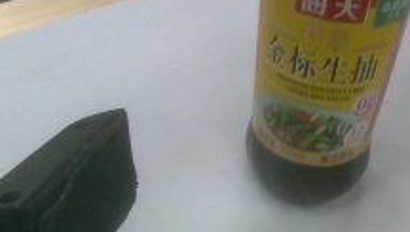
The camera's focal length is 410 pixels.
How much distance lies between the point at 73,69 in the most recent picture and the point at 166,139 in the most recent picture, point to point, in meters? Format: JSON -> {"answer_m": 0.099}
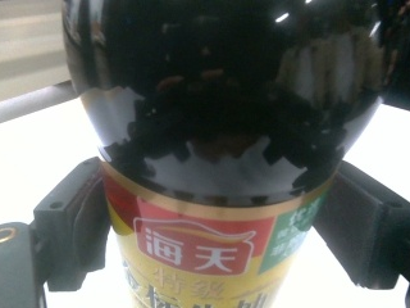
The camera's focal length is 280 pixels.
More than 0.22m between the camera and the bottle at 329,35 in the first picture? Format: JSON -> {"answer": false}
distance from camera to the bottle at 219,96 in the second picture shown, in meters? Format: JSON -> {"answer_m": 0.034}
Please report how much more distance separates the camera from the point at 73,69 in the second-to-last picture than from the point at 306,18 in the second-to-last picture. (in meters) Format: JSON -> {"answer_m": 0.165}
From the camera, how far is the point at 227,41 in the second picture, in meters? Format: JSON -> {"answer_m": 0.031}
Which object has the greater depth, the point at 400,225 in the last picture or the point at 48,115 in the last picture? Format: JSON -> {"answer": "point at 48,115 in the last picture"}
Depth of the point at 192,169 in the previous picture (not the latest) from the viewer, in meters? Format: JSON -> {"answer_m": 0.233}
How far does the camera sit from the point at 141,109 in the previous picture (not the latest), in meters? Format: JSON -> {"answer_m": 0.272}
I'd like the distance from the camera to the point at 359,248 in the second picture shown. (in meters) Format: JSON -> {"answer_m": 0.079}
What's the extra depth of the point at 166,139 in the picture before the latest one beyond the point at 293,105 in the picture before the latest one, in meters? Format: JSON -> {"answer_m": 0.084}
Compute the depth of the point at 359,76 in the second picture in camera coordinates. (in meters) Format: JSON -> {"answer_m": 0.037}
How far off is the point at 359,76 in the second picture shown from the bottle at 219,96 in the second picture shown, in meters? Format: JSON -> {"answer_m": 0.019}
